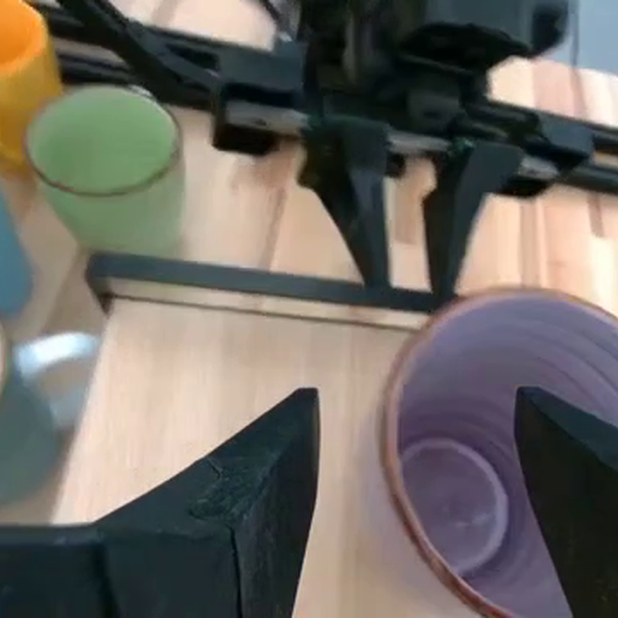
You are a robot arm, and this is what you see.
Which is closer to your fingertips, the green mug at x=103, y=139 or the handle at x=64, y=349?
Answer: The handle
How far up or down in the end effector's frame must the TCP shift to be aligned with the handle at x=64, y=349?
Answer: Down by 5.6 cm
